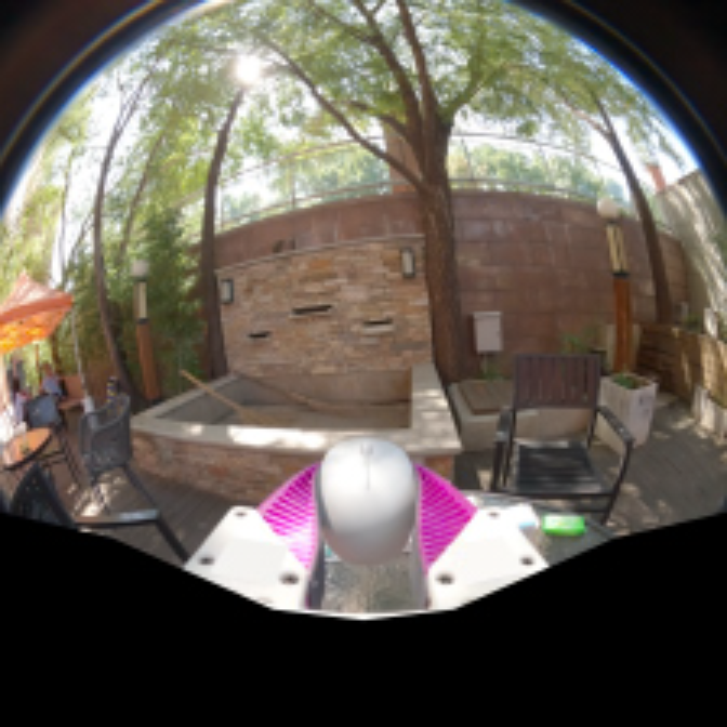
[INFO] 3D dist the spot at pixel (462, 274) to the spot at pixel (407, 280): 0.71 metres
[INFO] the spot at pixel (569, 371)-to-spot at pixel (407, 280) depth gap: 1.85 metres
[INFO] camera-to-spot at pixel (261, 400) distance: 3.47 metres
